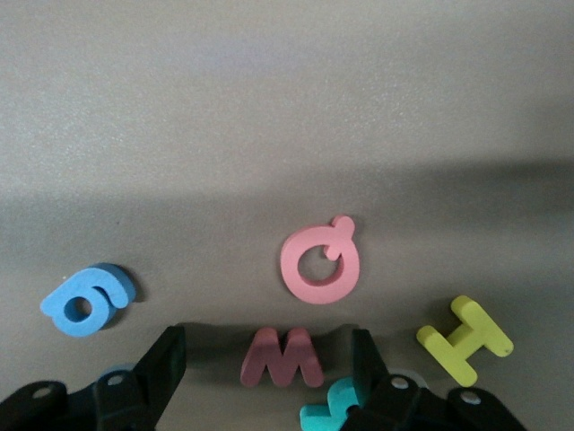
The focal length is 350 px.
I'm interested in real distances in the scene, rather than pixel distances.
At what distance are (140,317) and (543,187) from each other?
183mm

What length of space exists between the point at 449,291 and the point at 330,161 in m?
0.079

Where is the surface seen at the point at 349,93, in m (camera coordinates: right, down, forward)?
(0.024, -0.051, 0.140)

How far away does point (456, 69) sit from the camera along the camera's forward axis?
5.51 inches

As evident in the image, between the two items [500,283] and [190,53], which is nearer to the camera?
[190,53]

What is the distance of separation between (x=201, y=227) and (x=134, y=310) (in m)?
0.047

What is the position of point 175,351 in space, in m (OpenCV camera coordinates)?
(-0.048, 0.055, 0.144)

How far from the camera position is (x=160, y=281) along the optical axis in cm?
14.8

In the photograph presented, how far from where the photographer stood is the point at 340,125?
0.141 m

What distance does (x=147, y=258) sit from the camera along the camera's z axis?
146 mm

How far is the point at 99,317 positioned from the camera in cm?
14.1

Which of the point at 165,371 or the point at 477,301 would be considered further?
the point at 477,301

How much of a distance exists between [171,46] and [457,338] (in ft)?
0.557

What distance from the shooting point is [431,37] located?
5.42 inches

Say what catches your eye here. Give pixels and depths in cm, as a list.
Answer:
- blue g-like letter [87, 299]: 14.0 cm
- teal letter [327, 409]: 15.8 cm

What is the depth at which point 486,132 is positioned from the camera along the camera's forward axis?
14.4 centimetres

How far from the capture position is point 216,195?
0.144 meters
